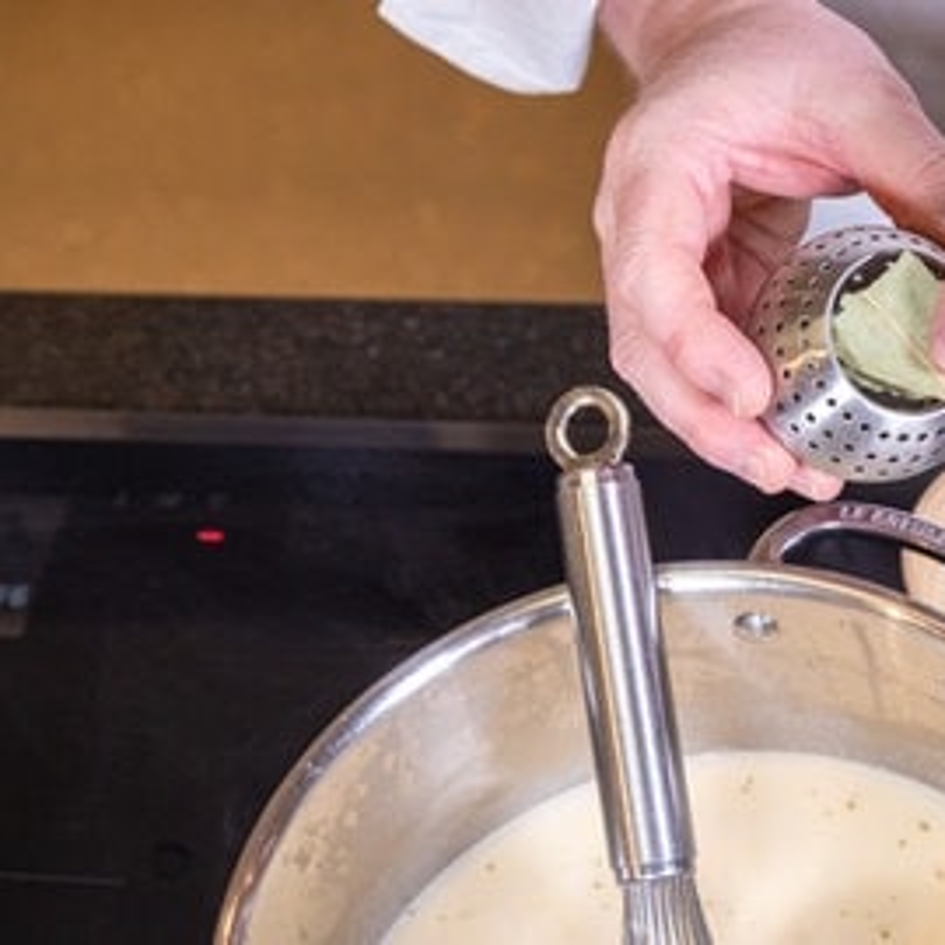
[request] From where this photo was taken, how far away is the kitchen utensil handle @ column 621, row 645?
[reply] 88.8 centimetres.
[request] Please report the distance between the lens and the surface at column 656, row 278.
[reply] 96.8 centimetres.
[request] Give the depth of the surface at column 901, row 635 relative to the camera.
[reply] 93.7 centimetres.
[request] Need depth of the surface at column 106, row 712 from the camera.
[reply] 114.7 centimetres.
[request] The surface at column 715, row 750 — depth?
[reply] 102.1 centimetres.
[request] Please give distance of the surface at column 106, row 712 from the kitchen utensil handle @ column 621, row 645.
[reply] 32.8 centimetres.
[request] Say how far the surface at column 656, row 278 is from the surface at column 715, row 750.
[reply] 15.5 centimetres.
